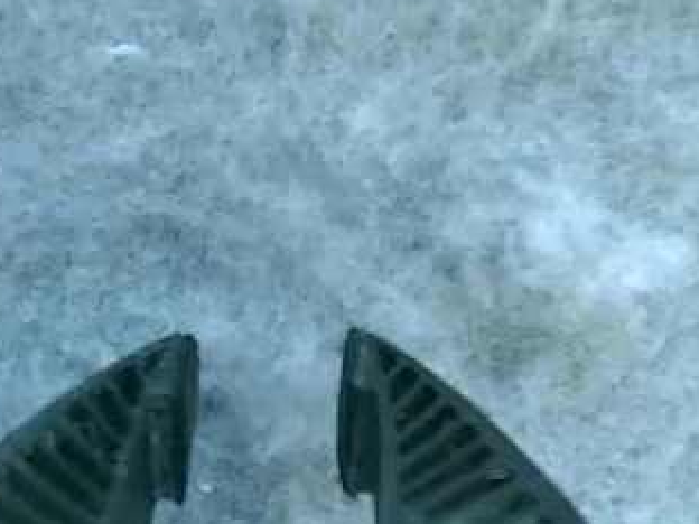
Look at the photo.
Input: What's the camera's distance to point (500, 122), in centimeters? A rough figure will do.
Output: 14
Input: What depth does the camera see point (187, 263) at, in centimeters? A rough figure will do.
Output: 14
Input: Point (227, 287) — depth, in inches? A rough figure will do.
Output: 6
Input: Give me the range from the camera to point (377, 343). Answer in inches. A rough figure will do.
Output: 5
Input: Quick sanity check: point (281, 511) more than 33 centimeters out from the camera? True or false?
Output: False
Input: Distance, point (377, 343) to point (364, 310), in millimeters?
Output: 18
